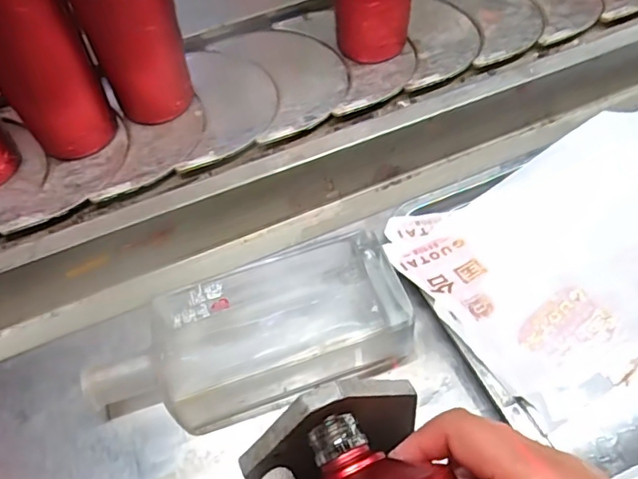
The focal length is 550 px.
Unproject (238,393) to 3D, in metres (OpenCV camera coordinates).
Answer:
(-0.053, 0.100, 0.358)

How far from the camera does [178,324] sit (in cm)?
37.2

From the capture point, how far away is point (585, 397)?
0.36 m

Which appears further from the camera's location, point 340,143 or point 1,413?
point 340,143

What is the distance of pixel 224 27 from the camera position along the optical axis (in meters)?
0.60

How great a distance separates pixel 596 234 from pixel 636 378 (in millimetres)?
124

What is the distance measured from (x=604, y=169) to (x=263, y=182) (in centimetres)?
29.7

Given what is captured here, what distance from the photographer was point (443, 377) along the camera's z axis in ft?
1.27

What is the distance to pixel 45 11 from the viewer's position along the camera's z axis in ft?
1.38

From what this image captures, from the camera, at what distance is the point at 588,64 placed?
536 mm

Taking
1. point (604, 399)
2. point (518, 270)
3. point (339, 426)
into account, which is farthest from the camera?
point (518, 270)

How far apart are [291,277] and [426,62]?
293 mm

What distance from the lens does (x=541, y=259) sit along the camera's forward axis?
0.43 m

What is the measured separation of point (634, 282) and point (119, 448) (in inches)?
15.53

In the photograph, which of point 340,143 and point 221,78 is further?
point 221,78

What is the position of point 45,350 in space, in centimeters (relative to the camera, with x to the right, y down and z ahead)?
(-21.2, 8.6, 42.4)

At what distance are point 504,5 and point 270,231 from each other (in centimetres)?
36.5

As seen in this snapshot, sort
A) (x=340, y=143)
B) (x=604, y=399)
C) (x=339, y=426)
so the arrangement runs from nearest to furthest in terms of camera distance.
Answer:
(x=339, y=426) → (x=604, y=399) → (x=340, y=143)

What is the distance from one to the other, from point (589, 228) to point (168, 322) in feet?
1.11

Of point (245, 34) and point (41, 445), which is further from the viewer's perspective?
point (245, 34)

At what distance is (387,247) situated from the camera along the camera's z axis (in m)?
0.43

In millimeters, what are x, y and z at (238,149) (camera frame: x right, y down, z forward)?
(-74, -82, 501)

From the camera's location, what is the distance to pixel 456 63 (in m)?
0.54
